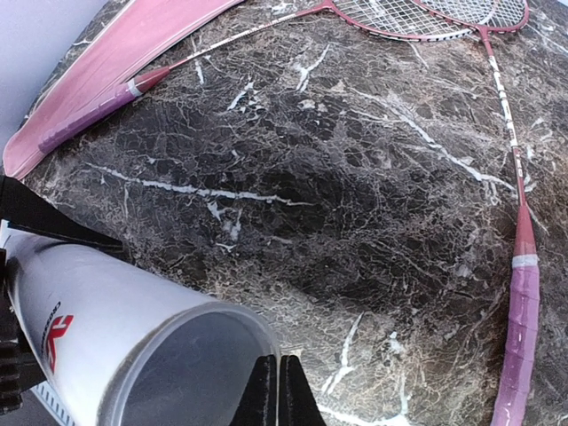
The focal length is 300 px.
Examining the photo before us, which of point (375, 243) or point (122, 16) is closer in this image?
point (375, 243)

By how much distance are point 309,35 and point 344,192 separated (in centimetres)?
18.8

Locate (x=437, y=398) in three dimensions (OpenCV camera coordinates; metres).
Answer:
(0.128, 0.146, 0.188)

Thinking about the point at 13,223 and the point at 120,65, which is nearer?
the point at 13,223

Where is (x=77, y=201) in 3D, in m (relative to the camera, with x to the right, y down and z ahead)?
(-0.238, -0.015, 0.313)

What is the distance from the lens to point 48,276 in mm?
96

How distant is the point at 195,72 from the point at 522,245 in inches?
14.45

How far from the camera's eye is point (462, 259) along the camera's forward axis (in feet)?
0.692

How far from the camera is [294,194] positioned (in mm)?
255

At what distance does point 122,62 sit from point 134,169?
0.178 metres

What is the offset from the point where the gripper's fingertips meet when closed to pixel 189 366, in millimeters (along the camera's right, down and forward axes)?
(-34, 7, 11)

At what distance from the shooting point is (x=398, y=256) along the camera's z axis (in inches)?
8.83

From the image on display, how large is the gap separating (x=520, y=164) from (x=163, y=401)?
29.7 centimetres

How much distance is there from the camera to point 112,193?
301 millimetres

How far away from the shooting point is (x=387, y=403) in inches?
7.73

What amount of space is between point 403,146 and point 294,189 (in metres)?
0.103

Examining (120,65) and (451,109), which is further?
(120,65)

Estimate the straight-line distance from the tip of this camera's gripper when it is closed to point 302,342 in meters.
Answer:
0.141

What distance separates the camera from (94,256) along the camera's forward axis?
0.370 ft

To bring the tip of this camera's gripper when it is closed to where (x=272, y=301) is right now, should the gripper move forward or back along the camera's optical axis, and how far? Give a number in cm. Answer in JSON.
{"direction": "forward", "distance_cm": 14.4}

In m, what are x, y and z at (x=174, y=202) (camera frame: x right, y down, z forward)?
(-0.097, -0.010, 0.279)

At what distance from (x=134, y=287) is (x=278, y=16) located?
1.149 ft

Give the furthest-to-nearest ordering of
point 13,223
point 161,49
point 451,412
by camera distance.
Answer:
point 161,49 > point 451,412 > point 13,223

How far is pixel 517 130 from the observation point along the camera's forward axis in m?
0.222

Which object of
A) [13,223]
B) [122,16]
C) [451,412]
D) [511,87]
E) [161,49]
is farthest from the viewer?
[122,16]

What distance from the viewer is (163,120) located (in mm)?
309

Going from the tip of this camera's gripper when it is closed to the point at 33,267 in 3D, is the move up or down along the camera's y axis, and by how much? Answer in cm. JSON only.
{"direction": "up", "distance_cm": 2.7}
